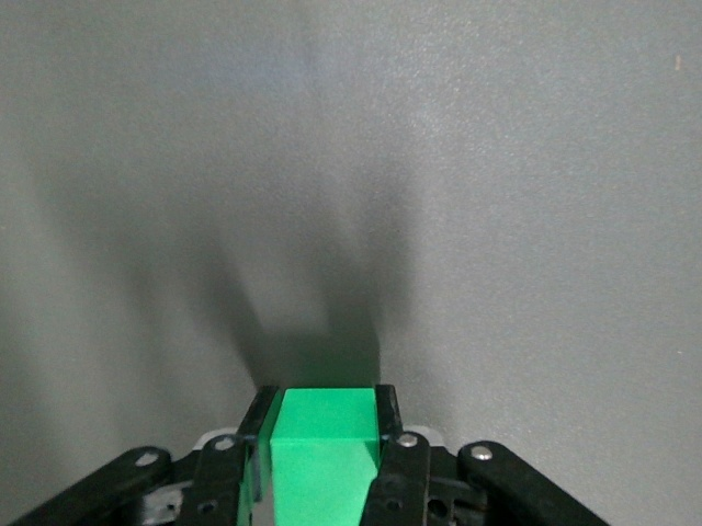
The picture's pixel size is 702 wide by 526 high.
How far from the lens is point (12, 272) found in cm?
16.0

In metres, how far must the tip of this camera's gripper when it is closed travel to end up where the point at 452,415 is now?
0.05

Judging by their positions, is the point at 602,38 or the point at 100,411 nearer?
the point at 602,38

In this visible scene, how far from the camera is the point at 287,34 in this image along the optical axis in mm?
142

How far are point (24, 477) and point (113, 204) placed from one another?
0.12 meters

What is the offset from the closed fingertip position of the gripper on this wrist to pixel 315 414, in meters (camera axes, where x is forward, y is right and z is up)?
(-0.018, -0.003, 0.011)

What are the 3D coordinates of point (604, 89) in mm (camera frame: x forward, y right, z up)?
(144, 86, 61)

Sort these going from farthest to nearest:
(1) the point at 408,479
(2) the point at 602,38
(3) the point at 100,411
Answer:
1. (3) the point at 100,411
2. (2) the point at 602,38
3. (1) the point at 408,479

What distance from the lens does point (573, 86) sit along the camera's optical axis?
14.4 centimetres

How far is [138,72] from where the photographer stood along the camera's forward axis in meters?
0.14

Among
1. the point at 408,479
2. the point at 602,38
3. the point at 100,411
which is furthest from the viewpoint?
the point at 100,411

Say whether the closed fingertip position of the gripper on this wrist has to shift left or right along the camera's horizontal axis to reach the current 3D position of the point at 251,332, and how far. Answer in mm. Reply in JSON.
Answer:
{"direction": "left", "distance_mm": 29}

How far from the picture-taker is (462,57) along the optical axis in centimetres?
14.3

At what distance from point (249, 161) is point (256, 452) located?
9.6 centimetres

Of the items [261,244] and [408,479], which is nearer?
[408,479]

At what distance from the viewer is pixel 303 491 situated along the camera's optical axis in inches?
5.27

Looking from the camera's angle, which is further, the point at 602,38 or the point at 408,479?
the point at 602,38

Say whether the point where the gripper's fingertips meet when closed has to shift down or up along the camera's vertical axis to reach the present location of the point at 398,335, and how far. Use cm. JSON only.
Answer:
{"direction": "up", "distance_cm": 3.6}

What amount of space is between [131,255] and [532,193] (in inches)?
5.87

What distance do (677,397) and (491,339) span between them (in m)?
0.08

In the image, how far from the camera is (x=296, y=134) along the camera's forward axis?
0.15 metres

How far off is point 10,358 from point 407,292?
15.9 centimetres

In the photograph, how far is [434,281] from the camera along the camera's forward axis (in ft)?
0.52

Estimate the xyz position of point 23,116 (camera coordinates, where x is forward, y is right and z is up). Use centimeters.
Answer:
(14.9, -11.7, 5.3)

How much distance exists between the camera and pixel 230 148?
0.492ft

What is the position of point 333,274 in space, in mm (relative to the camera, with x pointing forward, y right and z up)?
(159, -8, -3)

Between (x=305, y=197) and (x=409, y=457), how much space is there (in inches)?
3.62
